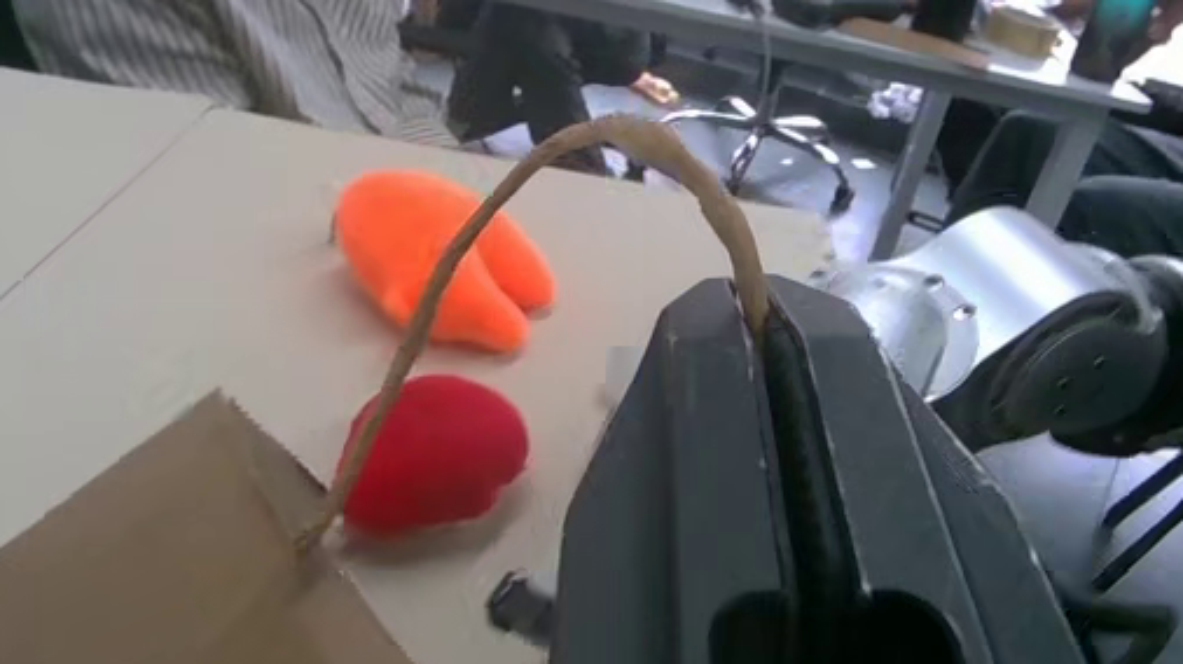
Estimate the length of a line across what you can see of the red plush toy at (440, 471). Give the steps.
Real span ≈ 5.9 cm
Edges: (412, 528), (483, 386)
Apparent span = √((483 - 412)² + (528 - 386)²) = 159 px
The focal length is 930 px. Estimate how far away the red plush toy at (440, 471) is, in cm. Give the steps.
Distance = focal length × real span / apparent span = 930 × 5.9 / 159 = 34.5 cm
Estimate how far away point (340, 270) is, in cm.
51.1
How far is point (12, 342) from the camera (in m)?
0.41
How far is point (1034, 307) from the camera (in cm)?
26.3
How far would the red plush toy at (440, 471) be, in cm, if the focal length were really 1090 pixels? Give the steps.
Distance = focal length × real span / apparent span = 1090 × 5.9 / 159 = 40.4 cm
